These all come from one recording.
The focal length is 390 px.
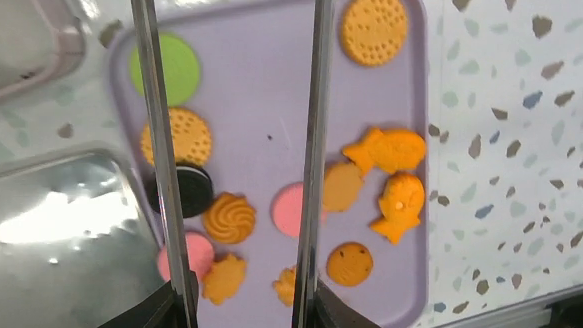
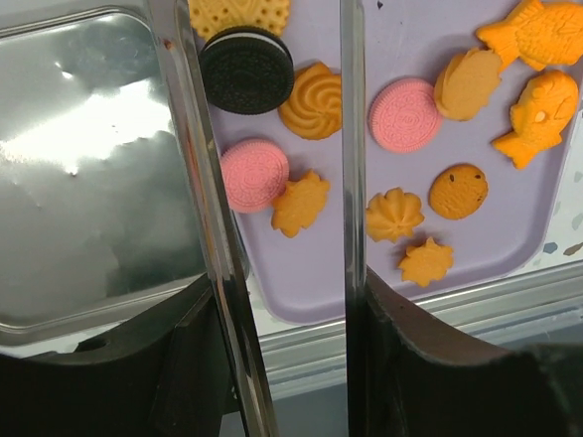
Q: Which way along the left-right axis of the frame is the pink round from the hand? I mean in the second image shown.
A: right
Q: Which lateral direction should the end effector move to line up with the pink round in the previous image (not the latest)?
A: left
